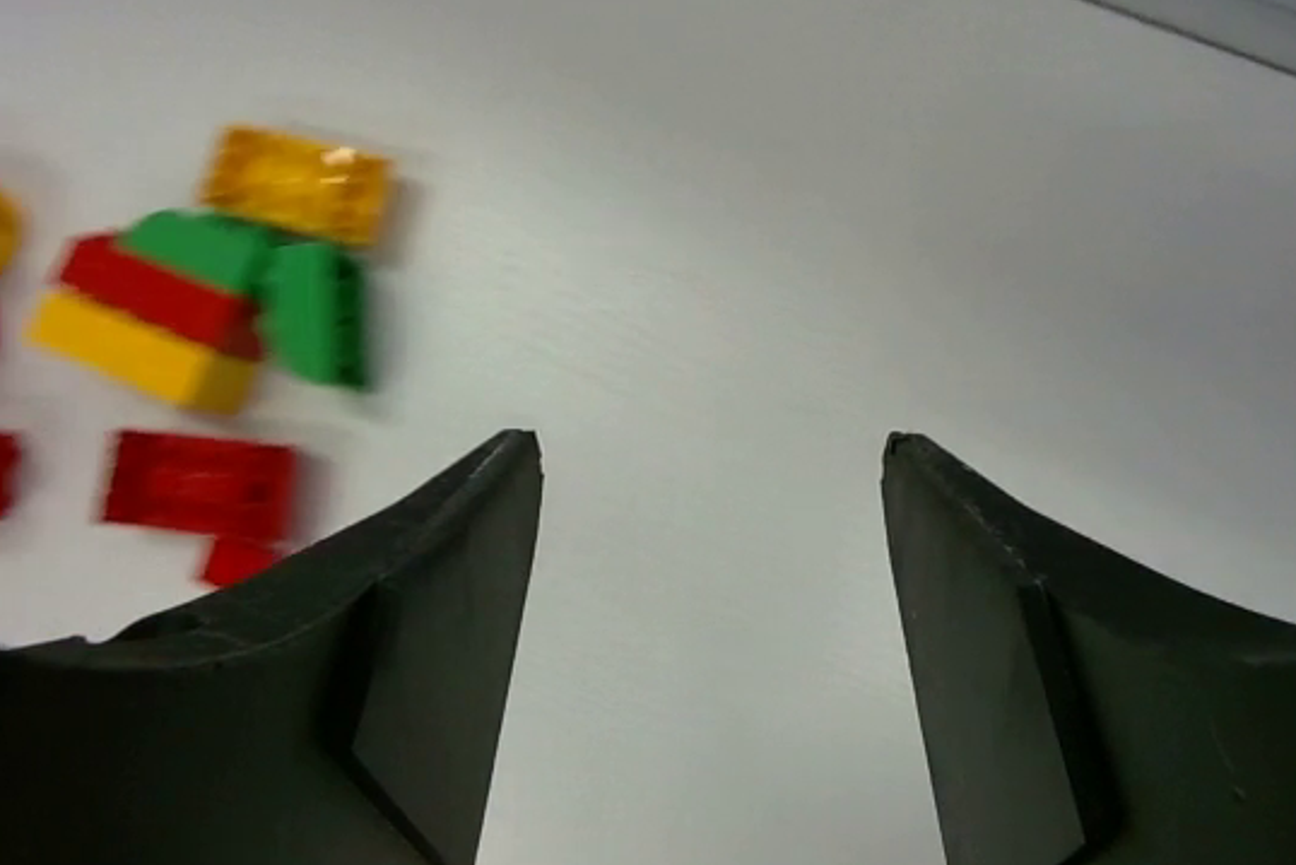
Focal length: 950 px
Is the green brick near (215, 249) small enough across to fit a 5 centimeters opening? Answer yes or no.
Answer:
yes
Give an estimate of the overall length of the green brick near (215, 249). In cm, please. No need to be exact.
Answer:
5 centimeters
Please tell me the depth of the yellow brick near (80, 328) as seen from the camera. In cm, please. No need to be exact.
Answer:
30 centimeters
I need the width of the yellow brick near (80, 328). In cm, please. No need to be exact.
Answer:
2 centimeters
